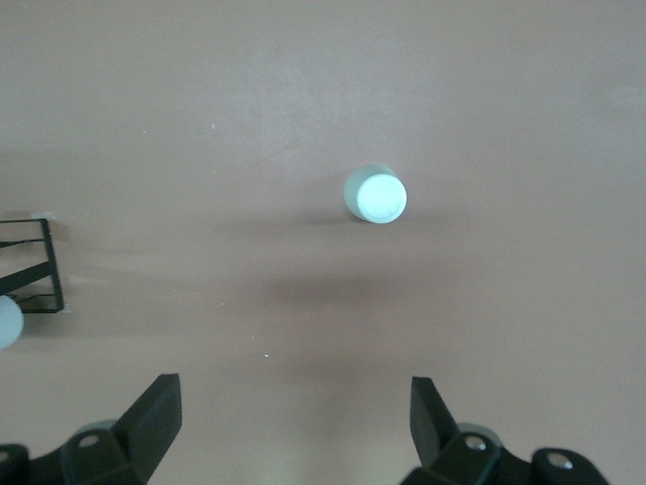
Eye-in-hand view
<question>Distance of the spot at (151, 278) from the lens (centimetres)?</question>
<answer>approximately 54.1 cm</answer>
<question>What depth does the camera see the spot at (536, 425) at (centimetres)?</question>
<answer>approximately 60.3 cm</answer>
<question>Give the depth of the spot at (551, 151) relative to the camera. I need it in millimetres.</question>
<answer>approximately 512 mm</answer>
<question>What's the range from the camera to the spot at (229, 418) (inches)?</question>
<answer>approximately 23.3 in</answer>
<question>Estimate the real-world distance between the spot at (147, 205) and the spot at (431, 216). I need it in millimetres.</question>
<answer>approximately 381 mm</answer>
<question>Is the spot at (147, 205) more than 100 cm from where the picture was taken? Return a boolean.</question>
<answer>false</answer>
